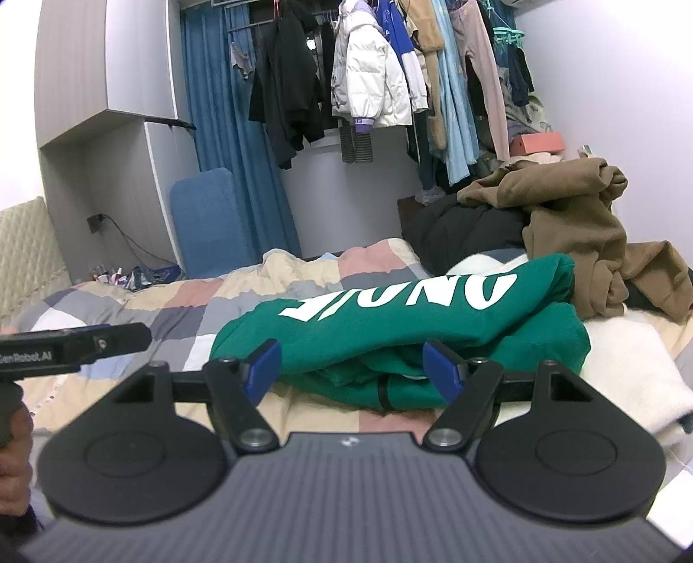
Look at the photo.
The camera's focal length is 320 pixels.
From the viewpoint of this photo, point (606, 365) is 0.29 meters away.
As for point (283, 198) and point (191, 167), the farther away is point (283, 198).
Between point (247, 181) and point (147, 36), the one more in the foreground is point (147, 36).
